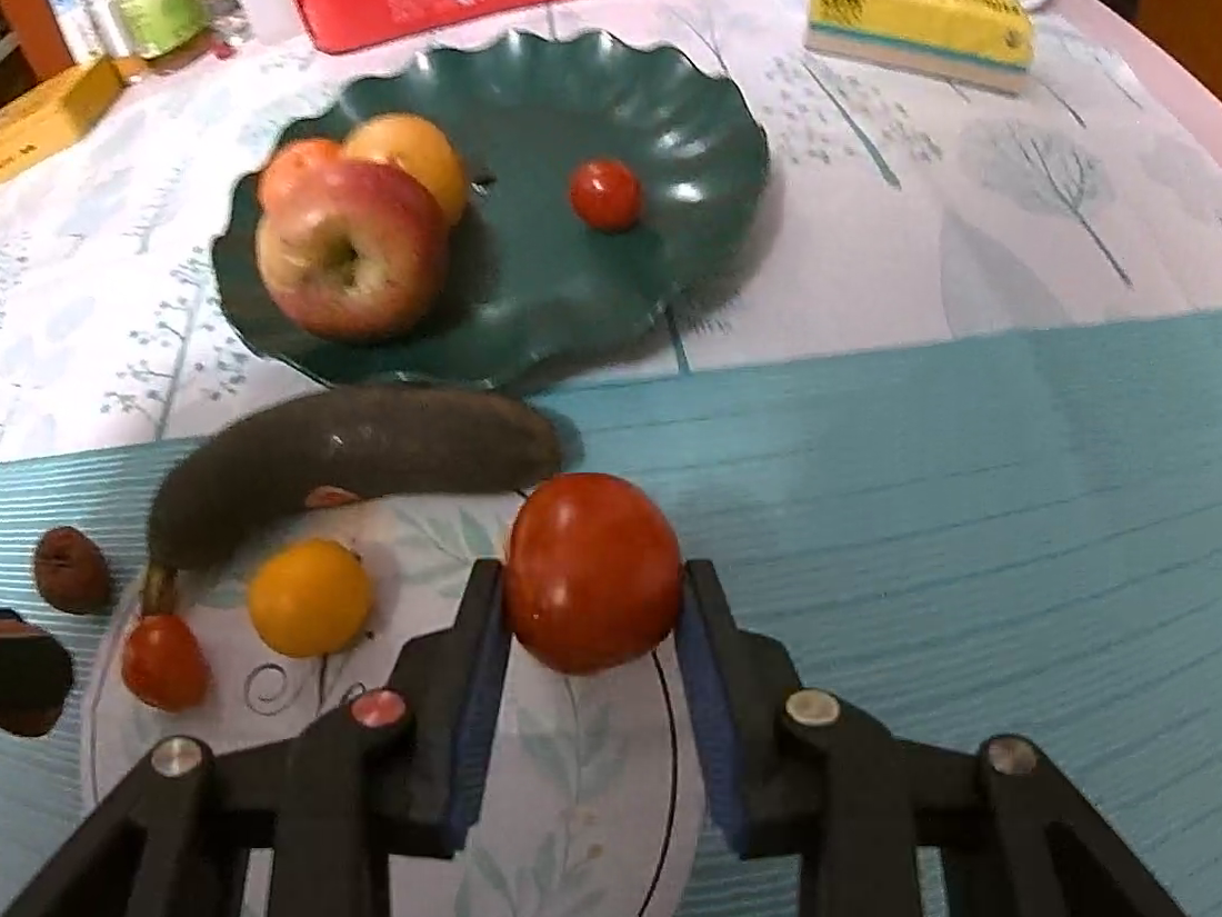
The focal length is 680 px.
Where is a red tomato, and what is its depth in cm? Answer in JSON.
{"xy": [596, 571], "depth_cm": 10.8}
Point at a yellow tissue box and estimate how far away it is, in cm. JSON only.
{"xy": [923, 16], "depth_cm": 29.9}
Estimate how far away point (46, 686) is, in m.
0.116
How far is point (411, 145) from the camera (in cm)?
23.8
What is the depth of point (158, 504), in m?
0.188
